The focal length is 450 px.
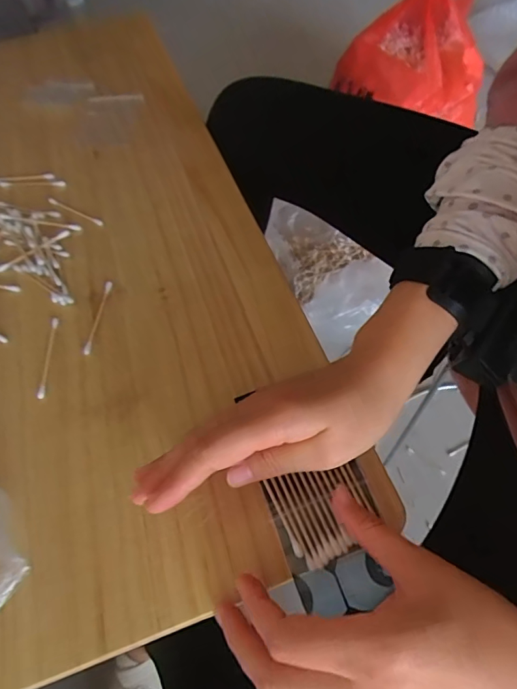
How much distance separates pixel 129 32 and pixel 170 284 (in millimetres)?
524

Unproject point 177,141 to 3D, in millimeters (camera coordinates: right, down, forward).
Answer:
(-90, -226, 503)

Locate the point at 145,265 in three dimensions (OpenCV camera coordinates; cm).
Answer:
(-9.8, -6.8, 39.2)

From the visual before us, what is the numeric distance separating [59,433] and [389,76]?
1.082 meters

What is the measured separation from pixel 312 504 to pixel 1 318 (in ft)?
0.963

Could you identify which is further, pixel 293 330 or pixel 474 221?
pixel 293 330

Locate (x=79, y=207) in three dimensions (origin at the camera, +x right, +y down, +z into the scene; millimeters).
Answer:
(-175, -134, 442)

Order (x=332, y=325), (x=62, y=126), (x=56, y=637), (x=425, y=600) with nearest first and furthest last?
(x=425, y=600), (x=56, y=637), (x=62, y=126), (x=332, y=325)

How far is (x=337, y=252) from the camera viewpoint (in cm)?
103.8

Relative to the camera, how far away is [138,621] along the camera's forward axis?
0.254m

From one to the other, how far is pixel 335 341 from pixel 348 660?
67.4 cm

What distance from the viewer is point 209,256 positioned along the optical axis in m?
0.402

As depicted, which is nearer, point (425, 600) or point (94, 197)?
point (425, 600)

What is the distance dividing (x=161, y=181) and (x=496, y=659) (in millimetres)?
447

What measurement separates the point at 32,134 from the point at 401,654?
1.974 feet

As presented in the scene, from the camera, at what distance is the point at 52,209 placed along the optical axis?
0.445 meters

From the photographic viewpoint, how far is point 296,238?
112.8 cm

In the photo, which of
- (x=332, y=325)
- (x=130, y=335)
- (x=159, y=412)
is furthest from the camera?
(x=332, y=325)

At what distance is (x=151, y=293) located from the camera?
37.8 cm

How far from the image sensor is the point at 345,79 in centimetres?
109.2

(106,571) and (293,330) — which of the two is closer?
(106,571)

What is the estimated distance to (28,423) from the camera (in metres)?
0.321

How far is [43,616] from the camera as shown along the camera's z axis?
25.7 cm
